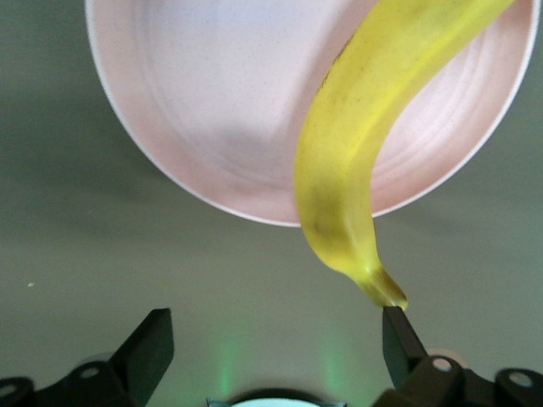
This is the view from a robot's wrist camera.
the pink plate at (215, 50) lateral side relative to the gripper ... Left.
tool tip to the banana ... 5.6 in.
wrist-cam vertical offset from the gripper's centerline to the pink plate ... 4.8 in up.
